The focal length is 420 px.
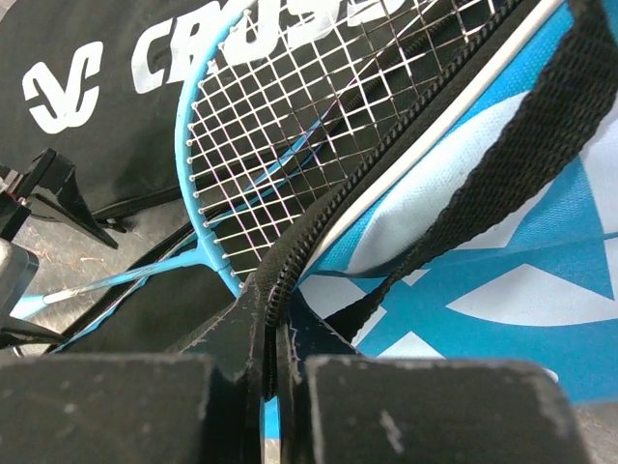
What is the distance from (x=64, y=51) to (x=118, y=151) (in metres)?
0.11

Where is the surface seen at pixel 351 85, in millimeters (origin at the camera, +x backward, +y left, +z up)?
(-253, -25, 88)

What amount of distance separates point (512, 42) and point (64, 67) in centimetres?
37.4

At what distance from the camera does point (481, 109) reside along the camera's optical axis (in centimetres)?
11.1

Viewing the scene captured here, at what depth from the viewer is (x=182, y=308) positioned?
1.085 ft

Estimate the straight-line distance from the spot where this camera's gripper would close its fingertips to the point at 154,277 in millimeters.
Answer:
227

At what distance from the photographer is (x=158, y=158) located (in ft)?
1.02

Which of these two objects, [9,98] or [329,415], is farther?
[9,98]

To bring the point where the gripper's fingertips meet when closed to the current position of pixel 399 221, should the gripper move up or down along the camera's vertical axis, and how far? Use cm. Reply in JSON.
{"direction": "up", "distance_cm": 2.0}

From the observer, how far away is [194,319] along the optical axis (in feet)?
1.07

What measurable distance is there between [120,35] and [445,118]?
30.5 cm

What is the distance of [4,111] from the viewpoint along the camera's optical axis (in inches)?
15.14

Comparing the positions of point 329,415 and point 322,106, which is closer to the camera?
point 329,415

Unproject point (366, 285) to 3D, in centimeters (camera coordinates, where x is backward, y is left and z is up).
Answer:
(-14.4, -1.9, -1.8)

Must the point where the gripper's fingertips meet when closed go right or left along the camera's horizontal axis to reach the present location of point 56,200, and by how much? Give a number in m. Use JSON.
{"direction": "left", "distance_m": 0.128}

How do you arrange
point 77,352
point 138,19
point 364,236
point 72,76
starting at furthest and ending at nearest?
point 77,352, point 72,76, point 138,19, point 364,236

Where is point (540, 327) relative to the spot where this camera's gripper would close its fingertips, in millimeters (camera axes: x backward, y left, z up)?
(-50, -119, -26)

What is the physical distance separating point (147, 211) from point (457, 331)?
10.19 inches

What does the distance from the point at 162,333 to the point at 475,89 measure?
30.8cm

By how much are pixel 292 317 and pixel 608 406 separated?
20.5cm

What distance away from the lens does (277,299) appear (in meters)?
0.11

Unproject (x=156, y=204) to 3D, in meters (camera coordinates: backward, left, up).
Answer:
(-0.328, 0.123, 0.022)

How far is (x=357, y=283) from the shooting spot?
0.466 feet

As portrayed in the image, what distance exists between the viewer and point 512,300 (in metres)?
0.20

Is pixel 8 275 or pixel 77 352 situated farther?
pixel 77 352

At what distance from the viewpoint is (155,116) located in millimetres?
310

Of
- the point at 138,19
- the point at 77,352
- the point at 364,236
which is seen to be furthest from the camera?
the point at 77,352
